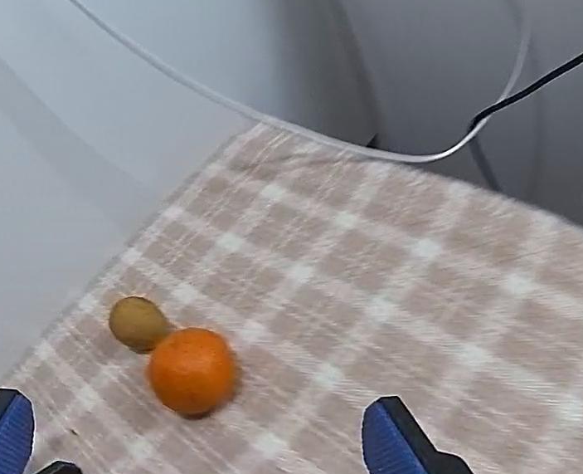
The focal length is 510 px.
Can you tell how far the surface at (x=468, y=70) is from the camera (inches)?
It's 14.6 inches away.
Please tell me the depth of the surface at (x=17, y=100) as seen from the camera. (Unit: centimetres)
Estimated at 23.4 centimetres.
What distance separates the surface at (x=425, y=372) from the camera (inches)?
7.8 inches, roughly.
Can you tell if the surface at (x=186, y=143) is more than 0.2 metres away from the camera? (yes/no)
Yes
